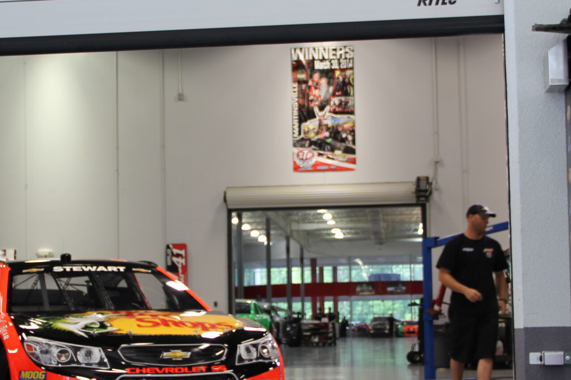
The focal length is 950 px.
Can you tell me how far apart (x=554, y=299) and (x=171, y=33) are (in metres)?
1.96

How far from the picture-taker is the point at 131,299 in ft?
21.1

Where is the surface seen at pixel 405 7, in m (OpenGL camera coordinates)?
(0.51, 0.77, -4.14)

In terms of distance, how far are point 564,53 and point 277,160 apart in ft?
44.5

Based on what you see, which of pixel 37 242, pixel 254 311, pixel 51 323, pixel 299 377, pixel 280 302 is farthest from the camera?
pixel 280 302

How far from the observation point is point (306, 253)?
3753 cm

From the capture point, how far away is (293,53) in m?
17.5

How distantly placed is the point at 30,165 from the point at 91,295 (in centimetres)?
1152

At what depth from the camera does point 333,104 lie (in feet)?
56.9

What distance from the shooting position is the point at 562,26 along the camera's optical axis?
3.70 metres

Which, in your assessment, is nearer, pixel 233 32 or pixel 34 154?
pixel 233 32

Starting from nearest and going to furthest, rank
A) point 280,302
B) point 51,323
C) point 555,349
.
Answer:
1. point 555,349
2. point 51,323
3. point 280,302

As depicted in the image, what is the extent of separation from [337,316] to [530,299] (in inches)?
1106

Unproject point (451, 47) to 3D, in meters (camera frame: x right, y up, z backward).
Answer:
(2.94, 2.53, -17.34)

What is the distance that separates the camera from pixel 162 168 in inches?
679

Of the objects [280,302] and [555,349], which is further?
[280,302]

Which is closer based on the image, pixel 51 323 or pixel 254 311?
pixel 51 323

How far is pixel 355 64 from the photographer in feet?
57.4

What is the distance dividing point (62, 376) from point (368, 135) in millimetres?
12723

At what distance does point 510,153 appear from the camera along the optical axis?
158 inches

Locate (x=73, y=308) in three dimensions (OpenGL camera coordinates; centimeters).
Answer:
(-139, -78, -611)

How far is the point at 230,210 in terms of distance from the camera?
669 inches

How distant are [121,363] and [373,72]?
13015 millimetres
